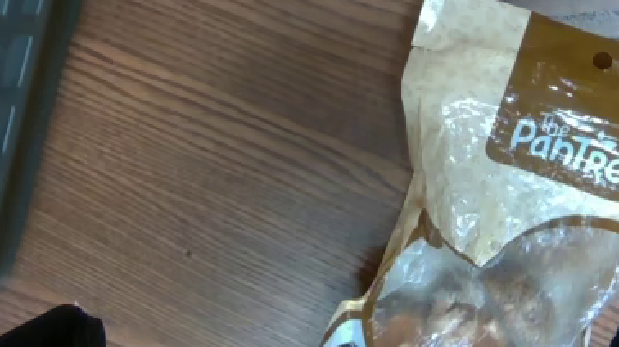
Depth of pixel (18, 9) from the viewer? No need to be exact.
9 inches

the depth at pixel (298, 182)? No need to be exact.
11 inches

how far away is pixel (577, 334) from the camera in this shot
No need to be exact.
8 inches

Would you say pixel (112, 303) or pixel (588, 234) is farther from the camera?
pixel (112, 303)

